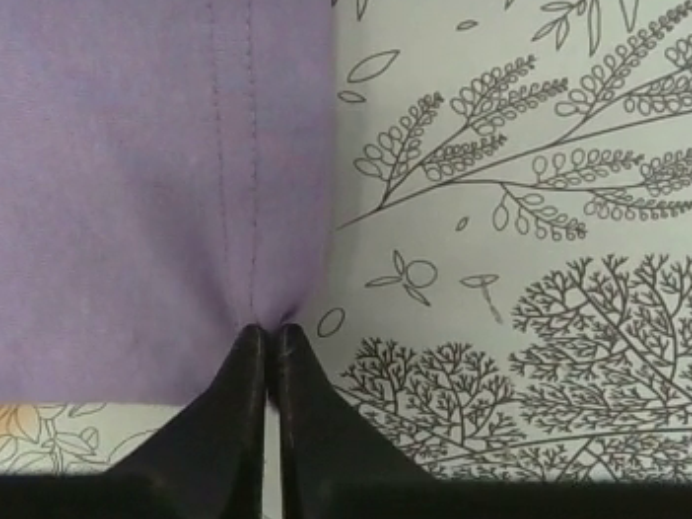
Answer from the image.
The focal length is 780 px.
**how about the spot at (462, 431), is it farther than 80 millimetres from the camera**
yes

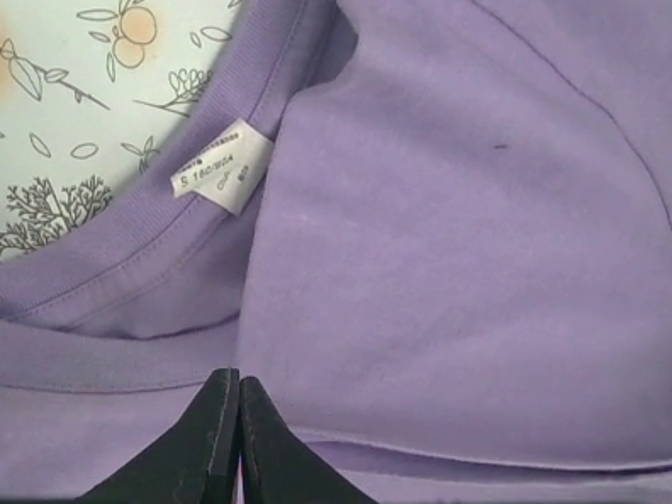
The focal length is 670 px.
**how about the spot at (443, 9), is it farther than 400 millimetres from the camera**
no

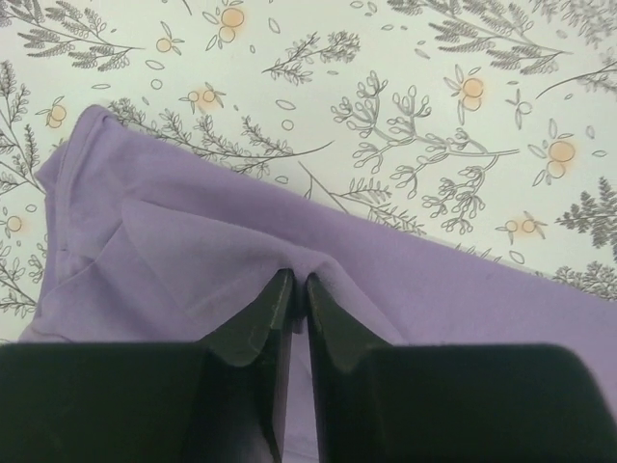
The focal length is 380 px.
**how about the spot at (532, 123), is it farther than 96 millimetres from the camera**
yes

